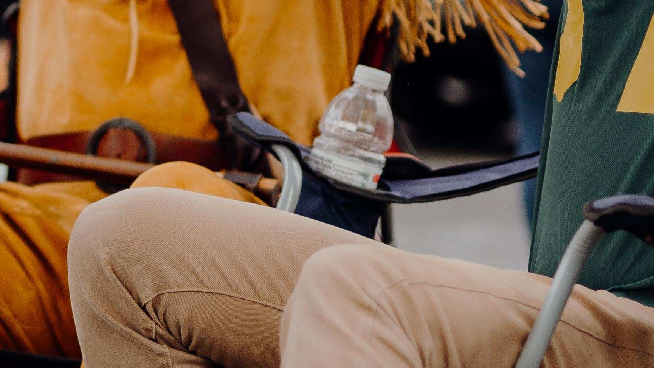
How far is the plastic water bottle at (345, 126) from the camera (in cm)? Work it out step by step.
Edge pixels: (380, 69), (337, 182)
True size ~ 14.7 cm
Size in the image = sqrt((380 - 337)**2 + (182 - 69)**2) = 121 px
Focal length ~ 2360 px
Depth = focal length * true size / size in the image = 2360 * 14.7 / 121 = 286.7 cm
